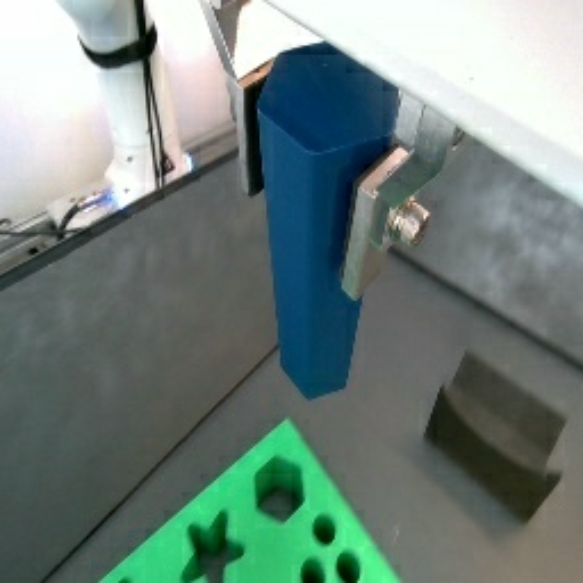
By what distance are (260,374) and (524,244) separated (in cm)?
43.2

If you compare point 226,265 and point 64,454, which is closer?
point 64,454

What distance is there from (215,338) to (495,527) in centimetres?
35.9

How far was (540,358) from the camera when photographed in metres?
0.512

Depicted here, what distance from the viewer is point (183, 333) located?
1.467ft

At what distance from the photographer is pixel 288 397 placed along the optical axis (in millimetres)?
475

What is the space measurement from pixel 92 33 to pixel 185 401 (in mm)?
382

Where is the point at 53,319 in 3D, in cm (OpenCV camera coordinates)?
(-24.4, 2.1, 37.4)

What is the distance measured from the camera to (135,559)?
1.034 ft

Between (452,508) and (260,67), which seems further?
(452,508)

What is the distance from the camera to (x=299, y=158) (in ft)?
0.399

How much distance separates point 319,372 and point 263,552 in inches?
7.08

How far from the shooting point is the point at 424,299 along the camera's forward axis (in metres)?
0.586

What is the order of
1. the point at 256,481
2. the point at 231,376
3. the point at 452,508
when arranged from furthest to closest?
the point at 231,376
the point at 452,508
the point at 256,481

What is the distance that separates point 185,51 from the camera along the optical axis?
932 millimetres

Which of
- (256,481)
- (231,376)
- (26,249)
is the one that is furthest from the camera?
(26,249)

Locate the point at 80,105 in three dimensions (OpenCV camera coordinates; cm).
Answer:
(-43.1, -29.9, 74.8)

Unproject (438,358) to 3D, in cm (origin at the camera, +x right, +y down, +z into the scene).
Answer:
(22.2, 7.0, 51.3)

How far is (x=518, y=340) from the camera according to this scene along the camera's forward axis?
533mm

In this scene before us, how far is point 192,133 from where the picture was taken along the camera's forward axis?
3.293 ft

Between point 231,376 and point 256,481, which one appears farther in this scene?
point 231,376

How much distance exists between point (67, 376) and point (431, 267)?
547 mm

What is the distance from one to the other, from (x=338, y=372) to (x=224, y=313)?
281mm
